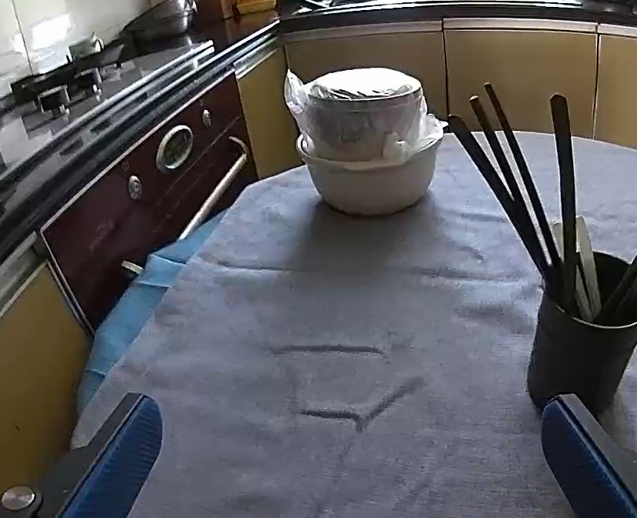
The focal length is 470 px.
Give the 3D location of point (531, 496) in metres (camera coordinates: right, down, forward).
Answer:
(0.140, 0.159, 0.264)

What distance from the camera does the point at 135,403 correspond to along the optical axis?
103 millimetres

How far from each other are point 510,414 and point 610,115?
1159mm

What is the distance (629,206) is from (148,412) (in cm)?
61.2

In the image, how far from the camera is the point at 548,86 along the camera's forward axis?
3.633 ft

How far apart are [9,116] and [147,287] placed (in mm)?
582

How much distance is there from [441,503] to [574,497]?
0.219 metres

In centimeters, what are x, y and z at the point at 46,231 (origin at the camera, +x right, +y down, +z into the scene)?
(-27.6, -2.9, 42.3)

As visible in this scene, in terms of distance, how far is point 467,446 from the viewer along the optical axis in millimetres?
308

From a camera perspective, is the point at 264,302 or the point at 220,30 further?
the point at 220,30

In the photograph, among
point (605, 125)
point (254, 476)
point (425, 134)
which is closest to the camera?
point (254, 476)

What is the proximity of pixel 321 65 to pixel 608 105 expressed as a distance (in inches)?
31.75

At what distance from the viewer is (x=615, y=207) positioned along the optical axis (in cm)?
51.8

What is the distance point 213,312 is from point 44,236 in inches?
7.65

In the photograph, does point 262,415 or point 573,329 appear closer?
point 573,329

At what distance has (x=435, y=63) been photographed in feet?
3.746

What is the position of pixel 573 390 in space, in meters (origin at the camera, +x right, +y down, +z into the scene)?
(0.176, 0.092, 0.286)

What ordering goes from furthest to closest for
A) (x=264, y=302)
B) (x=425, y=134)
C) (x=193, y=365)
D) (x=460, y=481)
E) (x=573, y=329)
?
(x=425, y=134)
(x=264, y=302)
(x=193, y=365)
(x=460, y=481)
(x=573, y=329)

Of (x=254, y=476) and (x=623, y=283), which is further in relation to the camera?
(x=254, y=476)

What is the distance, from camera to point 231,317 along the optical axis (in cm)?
46.3

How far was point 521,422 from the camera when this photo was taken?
0.314 m

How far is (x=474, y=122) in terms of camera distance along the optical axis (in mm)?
1217

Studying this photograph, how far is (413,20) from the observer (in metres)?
1.089
